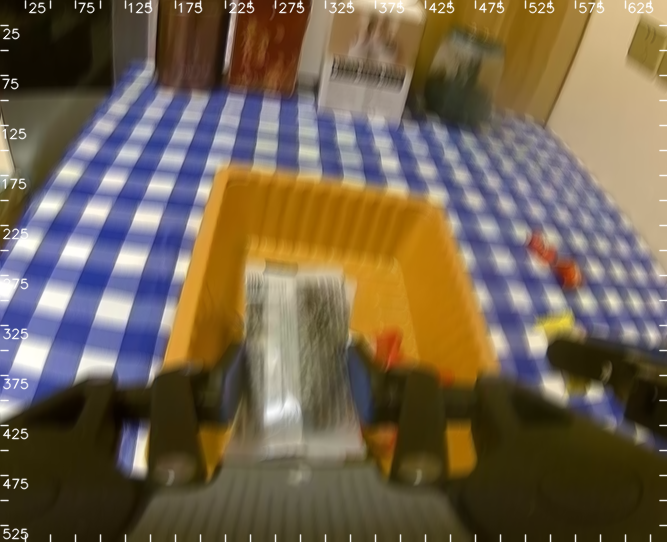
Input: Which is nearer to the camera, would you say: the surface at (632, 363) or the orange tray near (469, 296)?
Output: surface at (632, 363)
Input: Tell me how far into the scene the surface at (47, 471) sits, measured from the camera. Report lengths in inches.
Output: 2.0
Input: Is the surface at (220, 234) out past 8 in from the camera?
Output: yep
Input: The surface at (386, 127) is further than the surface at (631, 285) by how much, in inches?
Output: 5.3
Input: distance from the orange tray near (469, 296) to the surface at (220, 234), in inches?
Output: 7.8
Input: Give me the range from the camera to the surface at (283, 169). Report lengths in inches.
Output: 19.1
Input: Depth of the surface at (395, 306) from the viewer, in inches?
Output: 14.8
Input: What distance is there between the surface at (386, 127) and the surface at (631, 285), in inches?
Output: 17.4
